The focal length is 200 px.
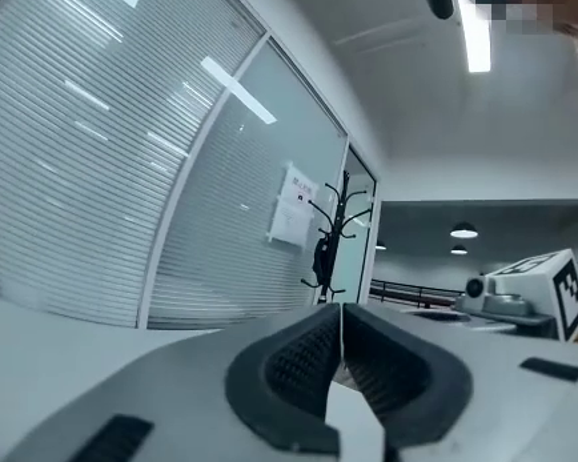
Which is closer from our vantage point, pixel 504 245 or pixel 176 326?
pixel 176 326

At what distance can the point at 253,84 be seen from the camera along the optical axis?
0.916 meters

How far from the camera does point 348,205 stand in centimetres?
187.1

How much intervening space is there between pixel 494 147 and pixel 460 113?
24.84 inches

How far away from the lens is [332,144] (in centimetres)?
146.0

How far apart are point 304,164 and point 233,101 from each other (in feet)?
1.912

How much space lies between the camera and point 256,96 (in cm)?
94.5

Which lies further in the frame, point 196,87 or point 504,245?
point 504,245

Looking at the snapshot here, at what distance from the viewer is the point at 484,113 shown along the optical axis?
1.458 m

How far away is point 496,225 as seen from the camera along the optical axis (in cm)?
261.7

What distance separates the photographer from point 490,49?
60.1cm

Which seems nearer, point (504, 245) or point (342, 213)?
point (342, 213)

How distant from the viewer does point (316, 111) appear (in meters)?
1.287

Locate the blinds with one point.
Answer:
[71, 128]

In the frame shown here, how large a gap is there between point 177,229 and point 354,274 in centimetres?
172.4

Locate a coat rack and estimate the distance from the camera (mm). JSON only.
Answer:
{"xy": [342, 221], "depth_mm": 1147}

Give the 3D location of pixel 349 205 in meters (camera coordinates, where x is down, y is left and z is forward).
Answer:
(-0.241, -0.584, 1.878)

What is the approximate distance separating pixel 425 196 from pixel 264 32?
7.153 feet

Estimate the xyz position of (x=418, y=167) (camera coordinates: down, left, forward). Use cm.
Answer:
(-76.4, -157.3, 203.4)
